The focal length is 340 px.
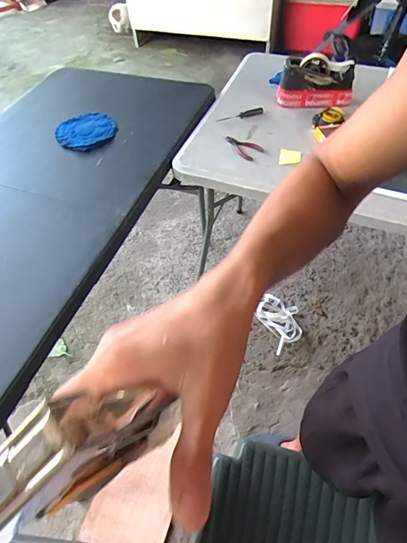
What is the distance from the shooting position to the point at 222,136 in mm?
926

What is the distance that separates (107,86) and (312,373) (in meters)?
1.243

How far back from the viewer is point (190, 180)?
2.891ft

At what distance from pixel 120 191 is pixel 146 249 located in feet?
2.880

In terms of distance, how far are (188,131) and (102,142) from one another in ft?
0.773

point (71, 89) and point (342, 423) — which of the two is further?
point (71, 89)

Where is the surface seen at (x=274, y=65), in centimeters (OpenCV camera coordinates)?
(23.9, -69.4, 115.5)

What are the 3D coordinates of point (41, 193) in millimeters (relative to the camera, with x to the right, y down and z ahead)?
(-398, -190, 837)

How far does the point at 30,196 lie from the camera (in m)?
0.850

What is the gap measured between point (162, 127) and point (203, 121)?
0.386 feet

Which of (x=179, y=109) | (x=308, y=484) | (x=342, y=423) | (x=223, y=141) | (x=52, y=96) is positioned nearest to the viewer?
(x=342, y=423)

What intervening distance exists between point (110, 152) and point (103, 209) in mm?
227

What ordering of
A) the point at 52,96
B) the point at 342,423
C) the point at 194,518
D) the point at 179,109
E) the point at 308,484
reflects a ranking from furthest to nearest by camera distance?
the point at 52,96
the point at 179,109
the point at 308,484
the point at 342,423
the point at 194,518

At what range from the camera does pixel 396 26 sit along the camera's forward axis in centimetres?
164.3

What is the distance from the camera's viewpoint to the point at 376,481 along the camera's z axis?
1.483ft

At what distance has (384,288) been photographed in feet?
4.815

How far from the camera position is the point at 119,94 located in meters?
1.180

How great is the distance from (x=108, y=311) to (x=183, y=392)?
1.364 meters

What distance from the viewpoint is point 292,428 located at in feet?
3.851

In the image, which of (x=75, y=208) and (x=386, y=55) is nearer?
(x=75, y=208)

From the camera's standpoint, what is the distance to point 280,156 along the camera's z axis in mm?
872

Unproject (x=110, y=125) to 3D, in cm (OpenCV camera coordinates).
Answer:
(-25.8, -40.7, 95.2)

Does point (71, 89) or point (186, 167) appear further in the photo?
point (71, 89)
